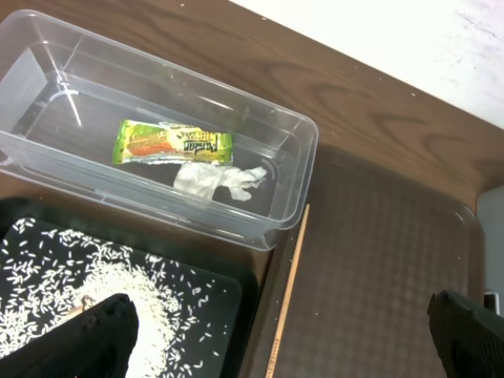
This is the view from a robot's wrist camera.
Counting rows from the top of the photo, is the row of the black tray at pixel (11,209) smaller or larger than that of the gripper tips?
Smaller.
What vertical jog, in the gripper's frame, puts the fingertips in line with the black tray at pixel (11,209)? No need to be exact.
Down: 0.10 m.
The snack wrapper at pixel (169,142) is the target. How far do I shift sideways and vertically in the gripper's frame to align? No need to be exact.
Left: 0.13 m, down: 0.06 m.
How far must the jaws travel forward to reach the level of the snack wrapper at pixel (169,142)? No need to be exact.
0.32 m.
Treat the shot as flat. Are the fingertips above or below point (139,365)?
Above.
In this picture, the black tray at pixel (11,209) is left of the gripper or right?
Left.
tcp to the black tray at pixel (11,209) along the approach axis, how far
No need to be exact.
0.23 m.
